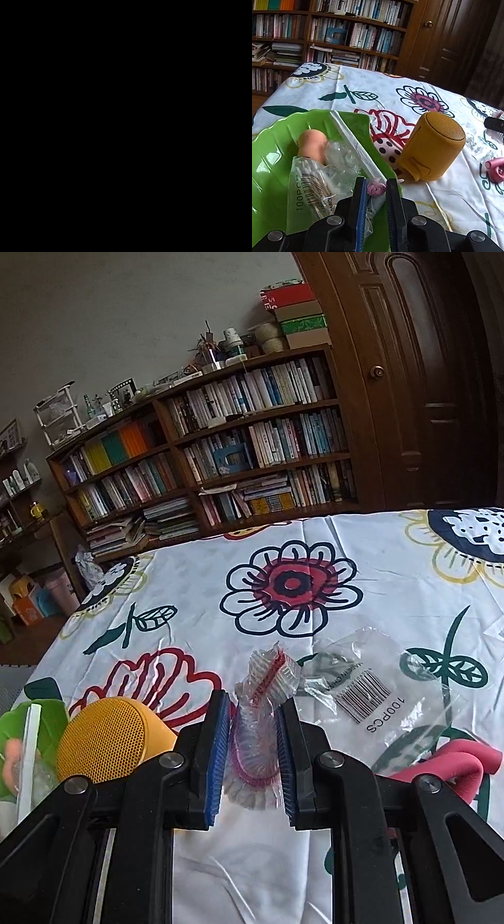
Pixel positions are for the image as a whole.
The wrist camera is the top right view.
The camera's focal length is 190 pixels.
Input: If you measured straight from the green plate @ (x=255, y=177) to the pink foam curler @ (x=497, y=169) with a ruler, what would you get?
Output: 38.6 cm
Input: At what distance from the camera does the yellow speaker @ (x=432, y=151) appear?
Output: 22.6 cm
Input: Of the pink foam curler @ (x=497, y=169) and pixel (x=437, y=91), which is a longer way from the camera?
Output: pixel (x=437, y=91)
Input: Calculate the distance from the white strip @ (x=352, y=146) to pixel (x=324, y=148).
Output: 3.4 cm
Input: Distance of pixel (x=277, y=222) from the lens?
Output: 15.6 cm
